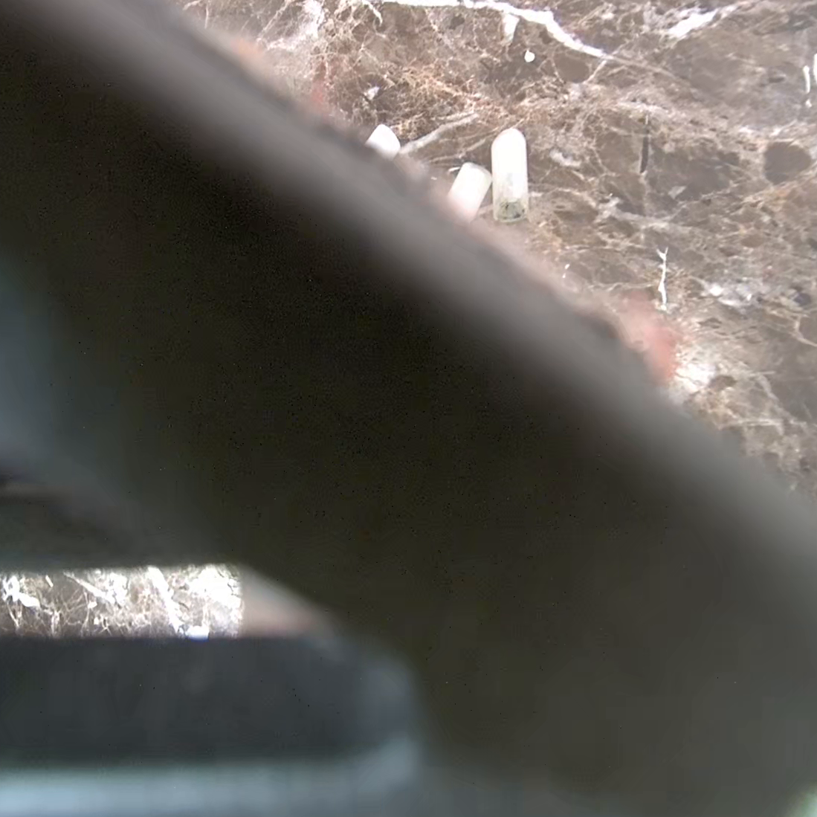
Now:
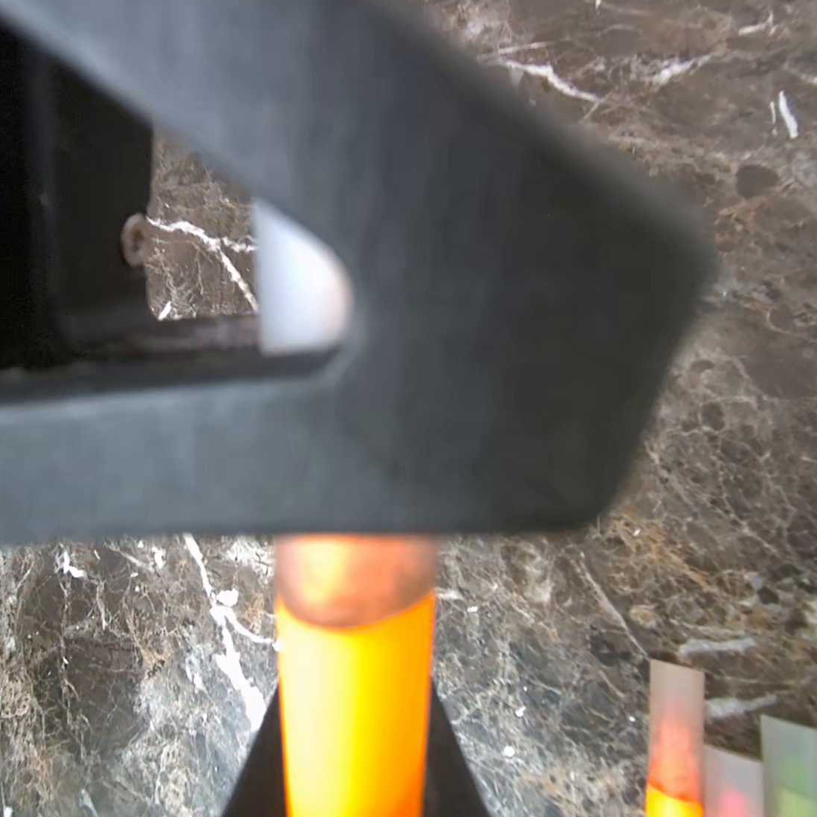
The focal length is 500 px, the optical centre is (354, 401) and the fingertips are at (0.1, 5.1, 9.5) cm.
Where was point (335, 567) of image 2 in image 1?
out of view
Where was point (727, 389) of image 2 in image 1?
[750, 410]
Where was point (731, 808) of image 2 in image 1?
out of view
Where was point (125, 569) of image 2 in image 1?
[82, 599]
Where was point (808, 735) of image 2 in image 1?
out of view
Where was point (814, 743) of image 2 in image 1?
out of view
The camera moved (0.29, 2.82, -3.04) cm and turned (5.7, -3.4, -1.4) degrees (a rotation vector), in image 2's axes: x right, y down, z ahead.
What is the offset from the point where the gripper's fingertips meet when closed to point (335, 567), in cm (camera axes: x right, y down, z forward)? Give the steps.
Same point in image 1: out of view, so can't triangulate
Depth by eye ≈ 4.3 cm
Right of the camera = (x - centre x) * depth / focal length = (335 - 354) * 4.3 / 500 = -0.2 cm
Down from the camera = (y - centre y) * depth / focal length = (567 - 401) * 4.3 / 500 = 1.4 cm
From the fingertips = (right, down, depth) - fingertips = (-0.2, 1.4, 4.3) - (0.1, 5.1, 9.5) = (-0.3, -3.7, -5.2) cm
Between the fingers? no
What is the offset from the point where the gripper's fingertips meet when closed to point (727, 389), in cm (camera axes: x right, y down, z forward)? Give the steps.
Same point in image 1: (750, 410)
Lens distortion: small
Corrected for the turn = (750, 410) rotated by (-5.7, 3.4, 1.4) degrees = (803, 472)
Disparity in y = 472 - 389 = 83 px
Pixels from centre = 472 - 401 = 71 px
Depth = (focal length * move down - pixels from centre * move ahead) / disparity = (500 * 2.82 - 71 * (-3.04)) / 83 = (1410 - (-215.84)) / 83 = 1625.84 / 83 = 19.6 cm
Right of the camera = (x - centre x) * depth / focal length = (727 - 354) * 19.6 / 500 = 14.6 cm
Down from the camera = (y - centre y) * depth / focal length = (389 - 401) * 19.6 / 500 = -0.5 cm
From the fingertips = (right, down, depth) - fingertips = (14.6, -0.5, 19.6) - (0.1, 5.1, 9.5) = (14.5, -5.6, 10.1) cm
Between the fingers? no
